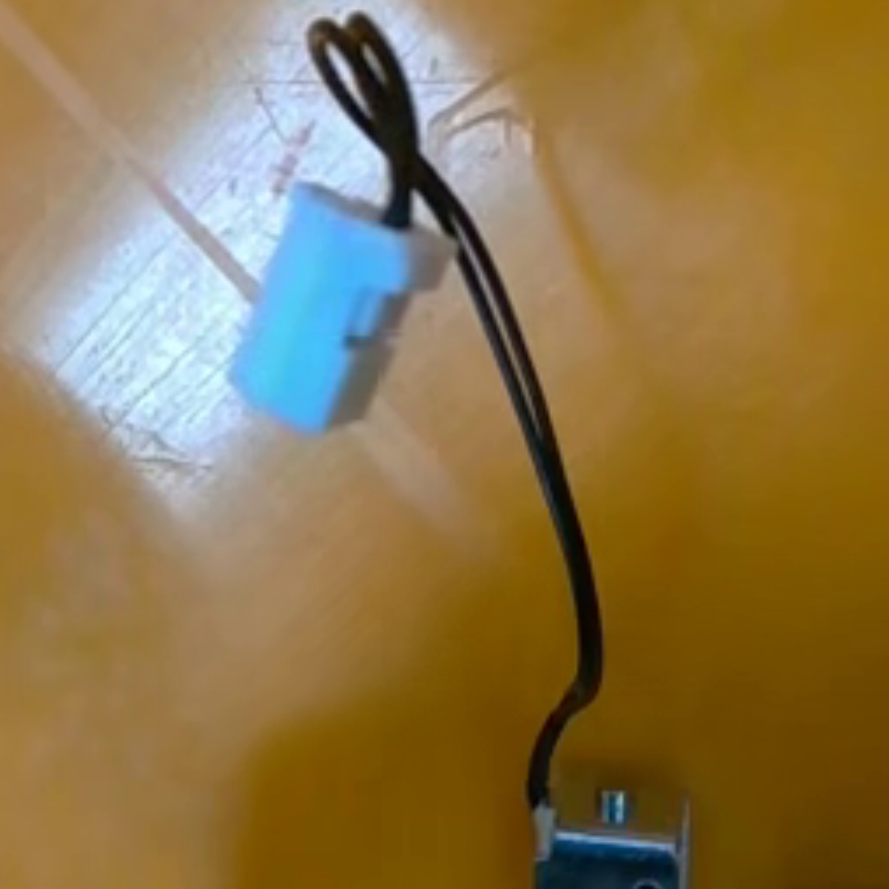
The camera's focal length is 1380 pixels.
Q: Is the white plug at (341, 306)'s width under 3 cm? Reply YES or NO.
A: YES.
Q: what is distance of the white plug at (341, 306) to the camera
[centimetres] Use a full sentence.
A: The camera sees the white plug at (341, 306) at a depth of 9.9 cm.
